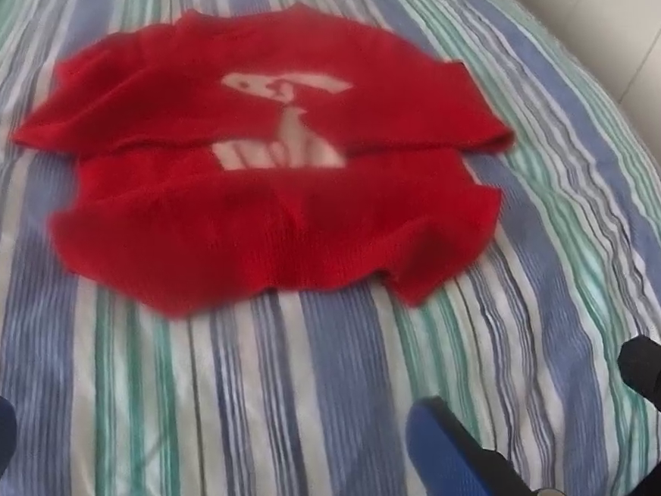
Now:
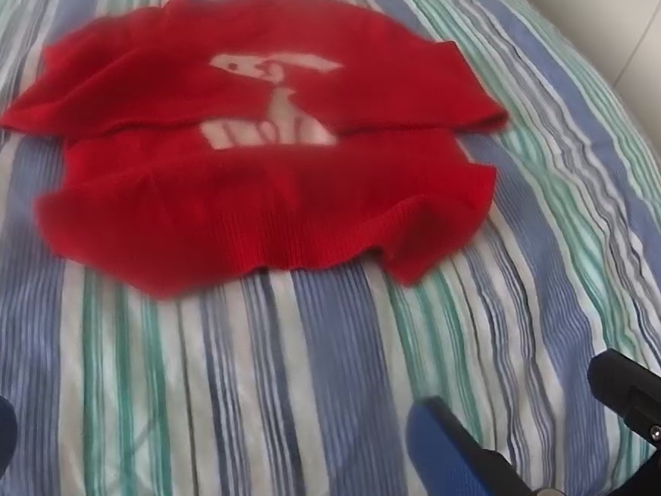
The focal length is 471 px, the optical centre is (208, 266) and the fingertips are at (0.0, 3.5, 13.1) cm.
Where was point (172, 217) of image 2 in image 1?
[183, 236]
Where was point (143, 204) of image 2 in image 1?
[155, 223]
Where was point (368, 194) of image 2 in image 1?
[376, 215]
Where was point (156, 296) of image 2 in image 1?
[168, 314]
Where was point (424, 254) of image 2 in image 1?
[430, 275]
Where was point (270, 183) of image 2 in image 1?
[280, 203]
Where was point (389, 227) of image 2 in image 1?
[395, 249]
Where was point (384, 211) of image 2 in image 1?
[391, 233]
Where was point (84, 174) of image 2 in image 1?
[97, 191]
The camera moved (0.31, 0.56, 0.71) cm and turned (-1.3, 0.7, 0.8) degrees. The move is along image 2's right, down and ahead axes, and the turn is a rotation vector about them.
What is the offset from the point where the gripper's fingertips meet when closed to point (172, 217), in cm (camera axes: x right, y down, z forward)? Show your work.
Same point in image 1: (183, 236)
Lens distortion: small
Without the rotation = (183, 236) rotated by (1.3, -0.7, -0.8) degrees = (177, 226)
Disparity in y = 226 − 217 = 9 px, too small to triangulate
Depth ≈ 30.8 cm
Right of the camera = (x − centre x) × depth ÷ focal length = (172 − 208) × 30.8 ÷ 471 = -2.4 cm
Down from the camera = (y − centre y) × depth ÷ focal length = (217 − 266) × 30.8 ÷ 471 = -3.2 cm
Offset = (right, down, depth) − fingertips = (-2.4, -3.2, 30.8) − (0.0, 3.5, 13.1) = (-2.4, -6.7, 17.7) cm
Between the fingers? no
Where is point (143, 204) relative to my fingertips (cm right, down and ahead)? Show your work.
Same point in image 1: (155, 223)
Lens distortion: small
Without the rotation = (155, 223) rotated by (1.3, -0.7, -0.8) degrees = (148, 213)
Disparity in y = 213 − 204 = 9 px, too small to triangulate
Depth ≈ 30.8 cm
Right of the camera = (x − centre x) × depth ÷ focal length = (143 − 208) × 30.8 ÷ 471 = -4.3 cm
Down from the camera = (y − centre y) × depth ÷ focal length = (204 − 266) × 30.8 ÷ 471 = -4.1 cm
Offset = (right, down, depth) − fingertips = (-4.3, -4.1, 30.8) − (0.0, 3.5, 13.1) = (-4.3, -7.6, 17.7) cm
Between the fingers? no
